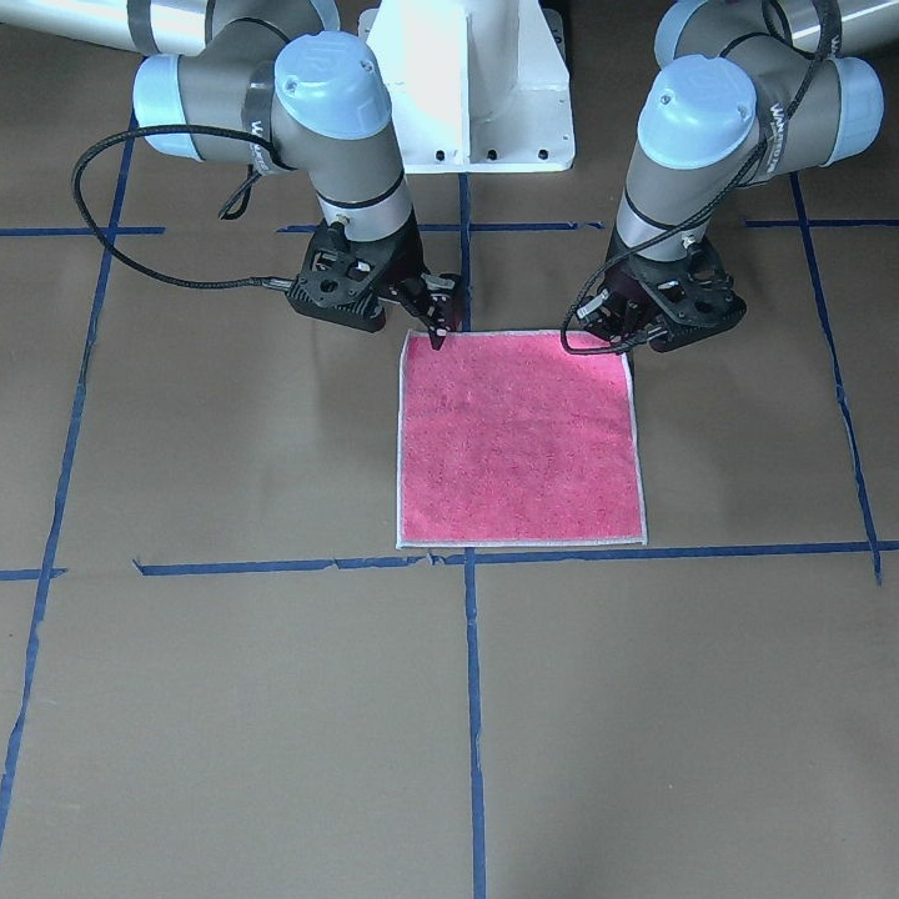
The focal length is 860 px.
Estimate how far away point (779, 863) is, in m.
0.735
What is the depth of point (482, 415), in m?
0.900
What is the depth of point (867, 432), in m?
0.912
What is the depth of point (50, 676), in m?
0.776
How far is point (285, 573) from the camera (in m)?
0.820
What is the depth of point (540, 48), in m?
1.025
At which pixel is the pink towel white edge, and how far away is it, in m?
(508, 438), 0.893 m
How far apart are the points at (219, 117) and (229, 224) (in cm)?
35.0
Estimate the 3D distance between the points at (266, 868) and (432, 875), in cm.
13.9
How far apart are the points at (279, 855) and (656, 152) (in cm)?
64.1
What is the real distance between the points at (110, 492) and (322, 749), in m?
0.332
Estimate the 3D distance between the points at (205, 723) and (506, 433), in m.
0.393
